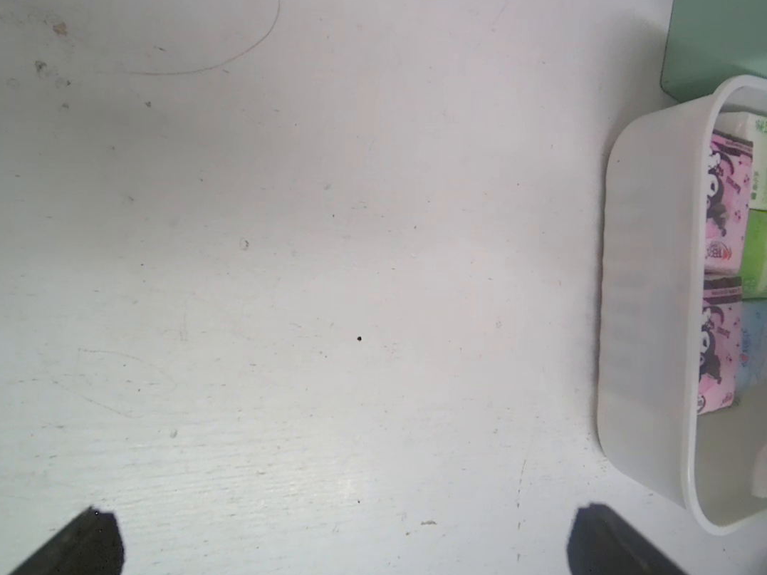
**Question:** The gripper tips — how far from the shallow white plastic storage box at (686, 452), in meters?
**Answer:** About 0.25 meters.

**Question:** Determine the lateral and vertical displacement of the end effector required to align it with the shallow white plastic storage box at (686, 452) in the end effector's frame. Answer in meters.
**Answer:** 0.18 meters to the right / 0.12 meters down.

